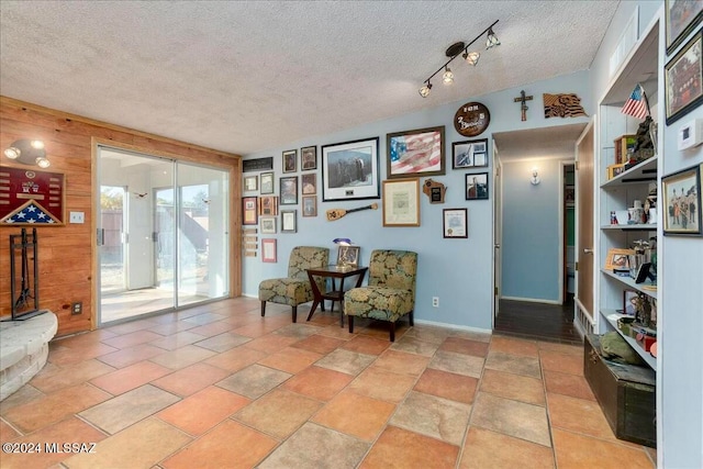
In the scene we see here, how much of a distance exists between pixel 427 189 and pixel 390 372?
213cm

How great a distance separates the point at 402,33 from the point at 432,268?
2480 millimetres

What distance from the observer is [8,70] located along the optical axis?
8.59 ft

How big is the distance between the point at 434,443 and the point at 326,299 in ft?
8.06

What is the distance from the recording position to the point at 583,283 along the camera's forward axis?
3.45 m

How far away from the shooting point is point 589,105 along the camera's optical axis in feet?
10.1

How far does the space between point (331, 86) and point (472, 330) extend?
3.02 metres

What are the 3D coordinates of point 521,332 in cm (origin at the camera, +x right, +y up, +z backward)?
(186, -107, -353)

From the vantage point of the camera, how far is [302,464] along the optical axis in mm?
1606

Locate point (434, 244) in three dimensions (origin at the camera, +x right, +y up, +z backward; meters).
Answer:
(0.99, -0.12, -3.84)

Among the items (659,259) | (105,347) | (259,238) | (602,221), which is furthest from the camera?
(259,238)

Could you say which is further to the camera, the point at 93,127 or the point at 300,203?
the point at 300,203

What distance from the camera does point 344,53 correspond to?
8.55 ft

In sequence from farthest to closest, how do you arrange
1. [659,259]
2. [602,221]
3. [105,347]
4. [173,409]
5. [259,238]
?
[259,238], [105,347], [602,221], [173,409], [659,259]

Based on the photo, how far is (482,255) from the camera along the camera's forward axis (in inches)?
141

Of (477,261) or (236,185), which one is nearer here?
(477,261)

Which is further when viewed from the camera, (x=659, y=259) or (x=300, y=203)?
(x=300, y=203)

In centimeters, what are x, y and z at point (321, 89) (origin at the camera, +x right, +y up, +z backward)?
(-30, 146, -324)

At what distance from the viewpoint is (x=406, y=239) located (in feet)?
13.2

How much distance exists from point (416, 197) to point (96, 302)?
3968 millimetres

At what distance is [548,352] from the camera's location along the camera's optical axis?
300 cm

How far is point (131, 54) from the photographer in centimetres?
247

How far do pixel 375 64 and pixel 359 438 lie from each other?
2804 mm
